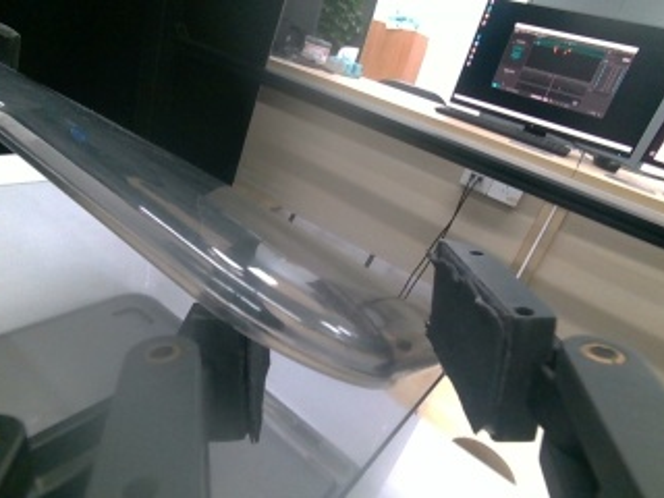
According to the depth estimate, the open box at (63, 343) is one foot from the camera.
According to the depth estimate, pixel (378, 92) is five feet from the camera.
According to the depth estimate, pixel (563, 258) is four feet from the camera.
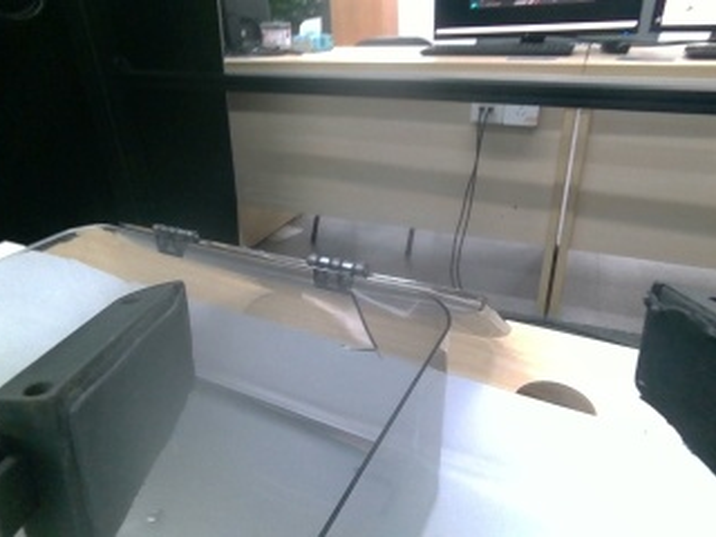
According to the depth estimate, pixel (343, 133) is five feet from the camera.
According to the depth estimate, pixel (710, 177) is four feet from the camera.
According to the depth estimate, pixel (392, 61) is four feet from the camera.
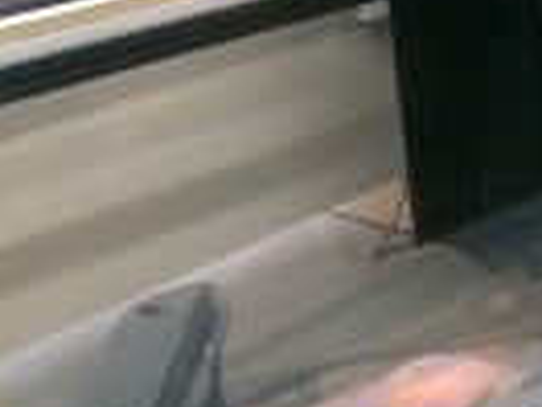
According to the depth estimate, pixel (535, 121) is five feet from the camera.
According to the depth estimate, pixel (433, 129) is five feet from the camera.
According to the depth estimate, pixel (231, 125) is five feet from the camera.
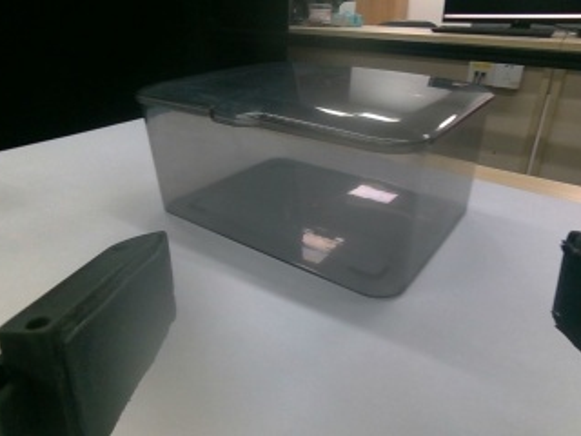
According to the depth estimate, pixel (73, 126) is four feet from the camera.
